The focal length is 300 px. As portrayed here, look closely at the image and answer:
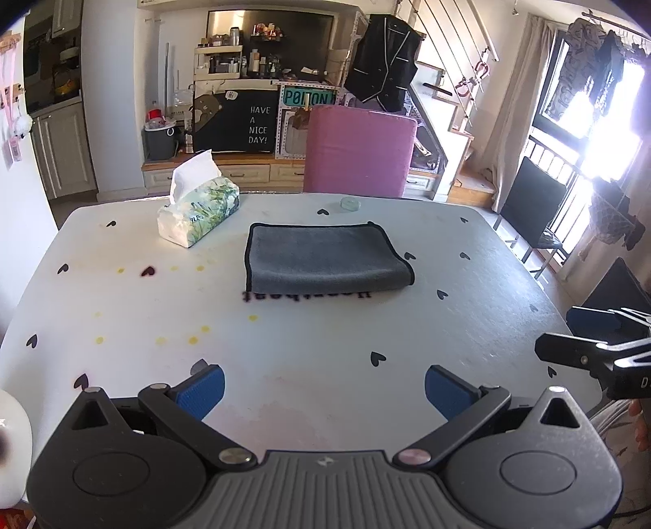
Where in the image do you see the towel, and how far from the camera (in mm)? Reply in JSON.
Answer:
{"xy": [325, 256], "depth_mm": 561}

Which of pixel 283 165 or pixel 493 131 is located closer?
pixel 283 165

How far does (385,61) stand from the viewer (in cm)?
151.6

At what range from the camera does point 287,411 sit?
1.190 feet

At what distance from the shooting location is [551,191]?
4.384ft

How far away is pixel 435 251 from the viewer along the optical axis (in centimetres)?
65.5

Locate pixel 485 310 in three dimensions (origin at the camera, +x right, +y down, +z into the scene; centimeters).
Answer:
(32.3, 2.8, 54.9)

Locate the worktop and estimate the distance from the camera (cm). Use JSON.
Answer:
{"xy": [121, 309], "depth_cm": 41.7}

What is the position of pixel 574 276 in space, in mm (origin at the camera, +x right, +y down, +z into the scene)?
(2117, -168, 1924)

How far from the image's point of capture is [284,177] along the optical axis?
84.22 inches

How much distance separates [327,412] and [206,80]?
7.025 feet

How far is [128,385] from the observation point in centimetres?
33.9

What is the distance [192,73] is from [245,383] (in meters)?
2.51

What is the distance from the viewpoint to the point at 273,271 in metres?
0.50

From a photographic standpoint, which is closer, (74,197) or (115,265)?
(115,265)

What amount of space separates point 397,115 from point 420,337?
1849 mm

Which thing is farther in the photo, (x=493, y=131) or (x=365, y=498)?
(x=493, y=131)

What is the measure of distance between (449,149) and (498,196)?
818mm

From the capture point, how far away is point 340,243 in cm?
59.9
